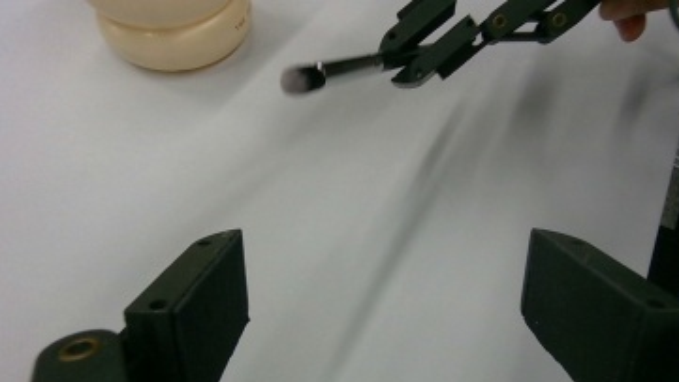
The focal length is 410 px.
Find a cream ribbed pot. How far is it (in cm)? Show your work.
Location: (170, 31)
Endpoints: (104, 36), (245, 36)
Span in pixels = 245 − 104 = 141 px
Physical span ≈ 8.8 cm
Distance = focal length × physical span / span in pixels = 410 × 8.8 / 141 = 25.6 cm
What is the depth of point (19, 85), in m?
0.27
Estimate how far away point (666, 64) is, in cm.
30.1
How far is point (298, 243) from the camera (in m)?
0.22
